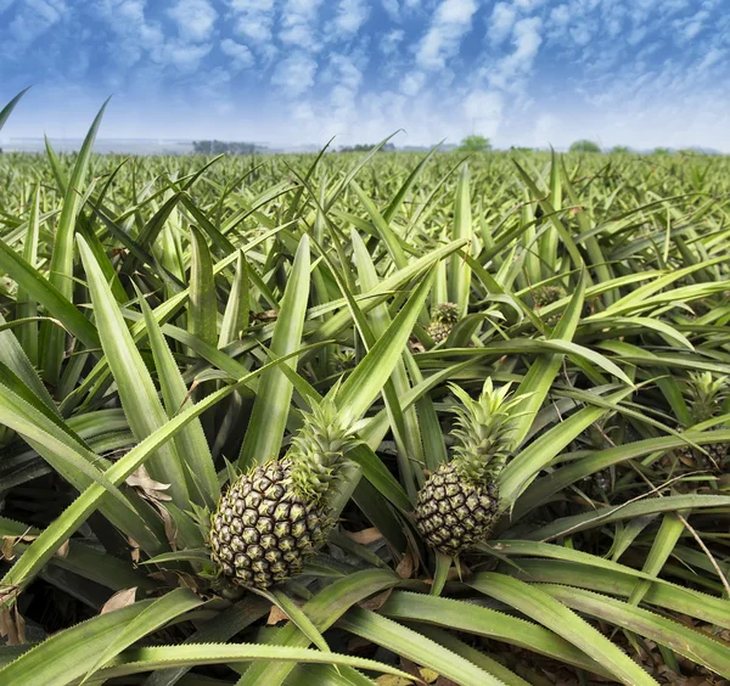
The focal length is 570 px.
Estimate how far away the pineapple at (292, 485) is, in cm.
82.0
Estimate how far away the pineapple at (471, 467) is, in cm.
96.6
